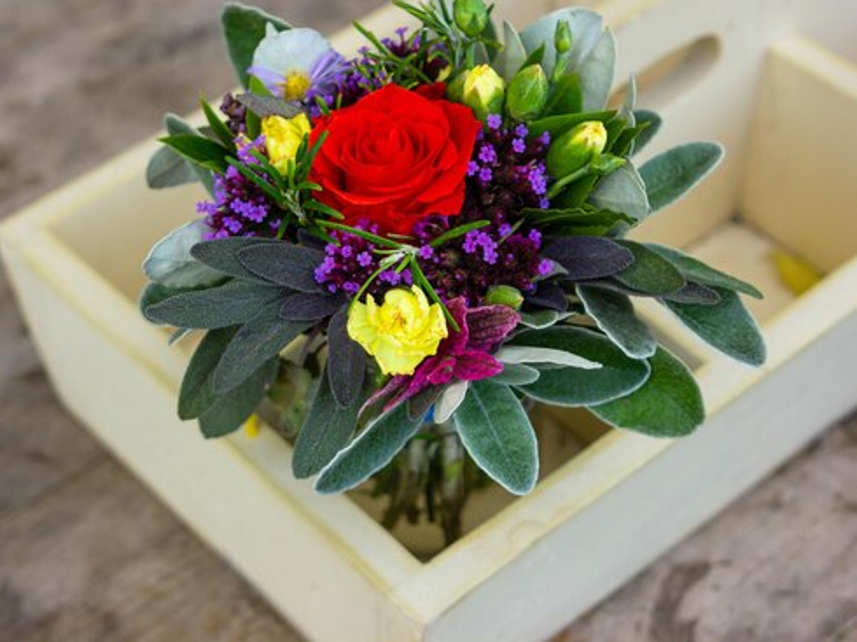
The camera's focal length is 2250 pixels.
### how far is it the green leaf at (215, 305) to the small purple flower cluster at (240, 202)
approx. 3.8 cm

### please estimate depth for the small purple flower cluster at (240, 202)
approx. 80.2 cm

### Please compute the straight-line distance between the yellow carnation at (397, 329) and the flower bouquet at (429, 252).
approx. 3.4 cm

### How far does the camera sit from the green foliage at (578, 378)?
approx. 83.1 cm

### Estimate how far the red rose at (394, 158) lies from the green foliage at (578, 378) in the physical scene.
approx. 12.2 cm

### Depth to the spot at (270, 189), please.
approx. 79.2 cm

### Tell me the distance between the camera and the spot at (334, 249).
approx. 78.3 cm

